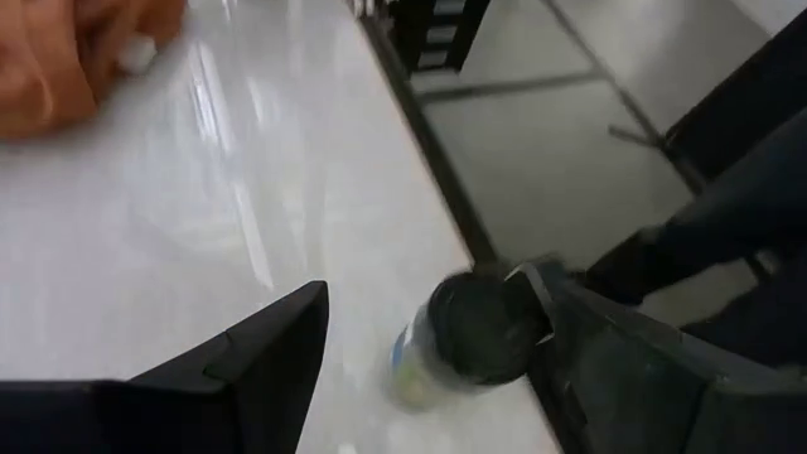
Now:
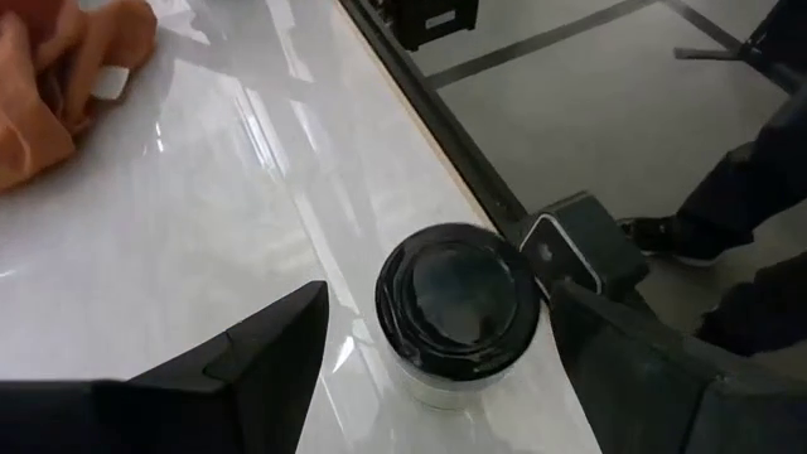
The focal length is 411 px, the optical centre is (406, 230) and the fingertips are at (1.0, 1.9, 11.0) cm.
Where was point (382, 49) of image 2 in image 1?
[388, 67]
